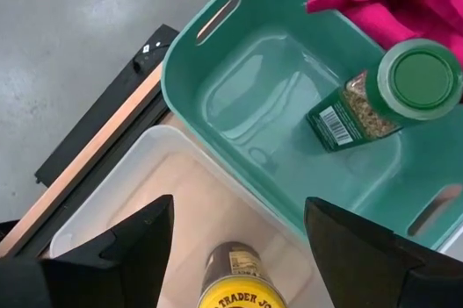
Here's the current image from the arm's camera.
Give your best guess for how wide the green-lidded jar near column 404, row 92 is. about 3.7 cm
The green-lidded jar near column 404, row 92 and the teal bin near column 249, row 75: which one is nearer to the camera? the green-lidded jar
What would a ruler say the green-lidded jar near column 404, row 92 is, lengthwise? about 10.6 cm
